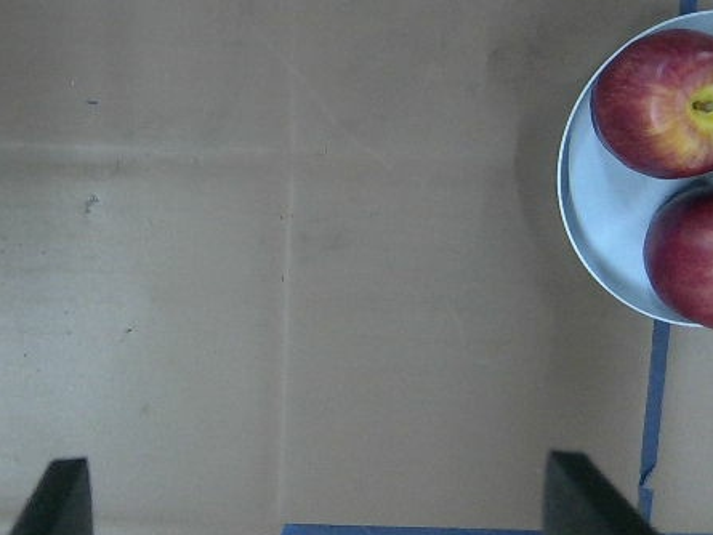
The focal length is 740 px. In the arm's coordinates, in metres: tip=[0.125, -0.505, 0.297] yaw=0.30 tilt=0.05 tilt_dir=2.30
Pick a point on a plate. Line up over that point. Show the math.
Plate: at (609, 201)
Where the gripper would land: (289, 276)
Gap right in the image ≈ 0.192 m
Gap up in the image ≈ 0.042 m
Image right, in the arm's axes = (cos(yaw), sin(yaw)) = (cos(0.30), sin(0.30)) = (0.955, 0.296)
Image up, in the arm's axes = (-sin(yaw), cos(yaw)) = (-0.296, 0.955)
Move = gap right × image right + gap up × image up = 0.192 × (0.955, 0.296) + 0.042 × (-0.296, 0.955) = (0.171, 0.097) m
Target = tip + move = (0.125, -0.505) + (0.171, 0.097) = (0.296, -0.408) m
Distance to move = √(0.171² + 0.097²) = 0.197 m
Lined up to begin with (within 0.02 m)? 0.197 ≥ 0.02, so no
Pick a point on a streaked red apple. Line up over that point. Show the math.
Streaked red apple: at (705, 245)
Where the gripper would land: (289, 276)
Gap right in the image ≈ 0.221 m
Gap up in the image ≈ 0.021 m
Image right, in the arm's axes = (cos(yaw), sin(yaw)) = (cos(0.30), sin(0.30)) = (0.955, 0.296)
Image up, in the arm's axes = (-sin(yaw), cos(yaw)) = (-0.296, 0.955)
Move = gap right × image right + gap up × image up = 0.221 × (0.955, 0.296) + 0.021 × (-0.296, 0.955) = (0.205, 0.085) m
Target = tip + move = (0.125, -0.505) + (0.205, 0.085) = (0.330, -0.420) m
Distance to move = √(0.205² + 0.085²) = 0.222 m
Lined up to begin with (within 0.02 m)? 0.222 ≥ 0.02, so no
